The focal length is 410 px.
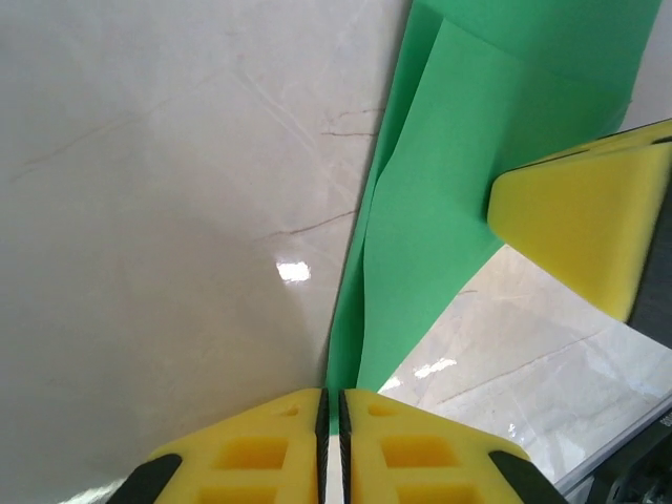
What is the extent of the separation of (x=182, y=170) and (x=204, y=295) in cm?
2.3

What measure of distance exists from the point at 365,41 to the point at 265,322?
0.187 feet

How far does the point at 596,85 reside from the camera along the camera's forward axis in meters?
0.118

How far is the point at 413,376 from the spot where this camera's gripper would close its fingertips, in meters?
0.033

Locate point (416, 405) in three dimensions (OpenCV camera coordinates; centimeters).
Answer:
(2.6, 4.5, 12.2)

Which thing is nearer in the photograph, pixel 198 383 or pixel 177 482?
pixel 177 482

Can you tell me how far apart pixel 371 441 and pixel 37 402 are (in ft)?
0.175

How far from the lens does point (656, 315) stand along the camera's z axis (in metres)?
0.077

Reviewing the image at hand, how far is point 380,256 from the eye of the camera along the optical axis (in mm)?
94

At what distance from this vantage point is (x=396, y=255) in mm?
97

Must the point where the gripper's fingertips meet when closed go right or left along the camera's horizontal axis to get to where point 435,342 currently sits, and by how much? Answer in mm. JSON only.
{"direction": "right", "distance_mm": 29}

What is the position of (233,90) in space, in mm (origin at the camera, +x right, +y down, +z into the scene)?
(-15, -26, 66)

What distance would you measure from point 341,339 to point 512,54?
78 mm

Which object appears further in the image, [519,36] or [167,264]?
[519,36]

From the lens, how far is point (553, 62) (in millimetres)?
105

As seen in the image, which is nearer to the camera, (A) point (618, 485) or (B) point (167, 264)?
(B) point (167, 264)

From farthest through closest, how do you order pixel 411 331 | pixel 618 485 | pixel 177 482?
pixel 618 485 → pixel 411 331 → pixel 177 482

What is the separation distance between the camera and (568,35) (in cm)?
10.5

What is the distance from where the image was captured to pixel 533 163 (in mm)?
104

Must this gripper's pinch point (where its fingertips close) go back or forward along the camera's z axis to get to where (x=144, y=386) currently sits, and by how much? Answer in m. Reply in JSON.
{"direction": "back", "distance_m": 0.019}

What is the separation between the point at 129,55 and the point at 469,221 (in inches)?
3.26

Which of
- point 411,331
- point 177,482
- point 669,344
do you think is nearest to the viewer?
point 177,482

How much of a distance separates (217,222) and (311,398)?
0.039m

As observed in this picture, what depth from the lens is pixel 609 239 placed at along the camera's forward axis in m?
0.080

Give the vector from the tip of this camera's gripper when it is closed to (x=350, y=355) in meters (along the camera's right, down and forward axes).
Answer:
(0.004, -0.011, 0.006)

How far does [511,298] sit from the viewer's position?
5.18 inches

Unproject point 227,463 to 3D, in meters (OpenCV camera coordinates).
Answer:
(-0.017, 0.035, 0.068)
